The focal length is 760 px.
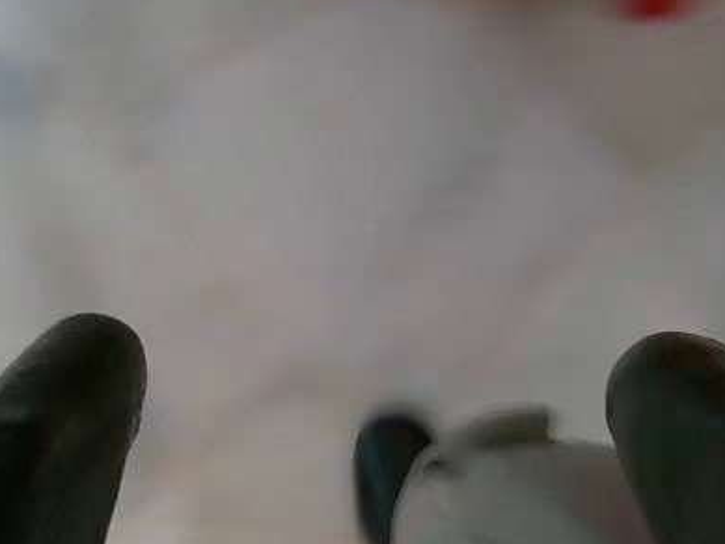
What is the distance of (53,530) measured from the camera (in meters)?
0.064

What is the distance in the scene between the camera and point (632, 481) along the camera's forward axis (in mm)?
96

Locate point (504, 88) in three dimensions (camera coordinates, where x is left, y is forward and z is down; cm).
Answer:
(-12.4, 68.2, -16.0)

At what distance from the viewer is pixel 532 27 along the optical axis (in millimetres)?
692

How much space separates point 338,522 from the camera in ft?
1.826

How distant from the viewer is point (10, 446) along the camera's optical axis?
0.212 feet

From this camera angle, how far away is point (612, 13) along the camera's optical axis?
70.0 centimetres

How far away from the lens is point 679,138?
2.258 feet

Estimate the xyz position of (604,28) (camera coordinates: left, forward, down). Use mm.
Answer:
(-215, 698, -215)

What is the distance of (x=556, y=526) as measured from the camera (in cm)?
11.4

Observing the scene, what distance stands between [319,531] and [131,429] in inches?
19.40

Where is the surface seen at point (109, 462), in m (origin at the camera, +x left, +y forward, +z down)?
(0.029, 0.083, 0.022)

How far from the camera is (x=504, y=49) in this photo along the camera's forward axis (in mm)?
687
